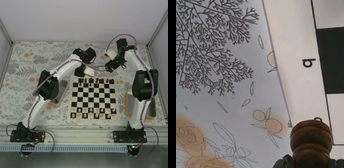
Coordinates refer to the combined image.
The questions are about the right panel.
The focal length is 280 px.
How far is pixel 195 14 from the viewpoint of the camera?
0.15 metres

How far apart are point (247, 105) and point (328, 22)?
0.237ft

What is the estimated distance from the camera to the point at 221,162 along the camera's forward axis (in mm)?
206

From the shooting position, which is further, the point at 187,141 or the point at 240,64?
the point at 187,141

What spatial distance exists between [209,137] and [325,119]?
8.3 centimetres

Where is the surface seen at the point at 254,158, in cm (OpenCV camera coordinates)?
(-0.3, 5.1, 19.3)

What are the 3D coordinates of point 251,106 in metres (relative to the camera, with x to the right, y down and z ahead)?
(-0.005, 0.014, 0.168)

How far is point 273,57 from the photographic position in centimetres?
14.4

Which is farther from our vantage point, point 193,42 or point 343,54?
point 193,42

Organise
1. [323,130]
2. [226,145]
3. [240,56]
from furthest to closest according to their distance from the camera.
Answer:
[226,145]
[240,56]
[323,130]

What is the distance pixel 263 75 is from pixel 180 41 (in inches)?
1.93

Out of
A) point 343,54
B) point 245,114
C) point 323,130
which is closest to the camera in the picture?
point 323,130

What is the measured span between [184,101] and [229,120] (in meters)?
0.03

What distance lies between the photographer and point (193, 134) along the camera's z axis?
199mm

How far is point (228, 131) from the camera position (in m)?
0.19

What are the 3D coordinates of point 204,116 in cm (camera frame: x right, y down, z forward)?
(-3.4, 2.1, 18.5)

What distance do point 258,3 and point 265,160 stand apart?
0.355ft

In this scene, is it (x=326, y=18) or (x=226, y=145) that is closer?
(x=326, y=18)

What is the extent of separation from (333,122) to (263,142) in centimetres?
5.1

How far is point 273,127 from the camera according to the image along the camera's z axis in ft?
0.56

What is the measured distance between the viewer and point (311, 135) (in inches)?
4.15

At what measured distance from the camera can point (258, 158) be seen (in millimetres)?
192

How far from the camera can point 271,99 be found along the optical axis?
0.524ft
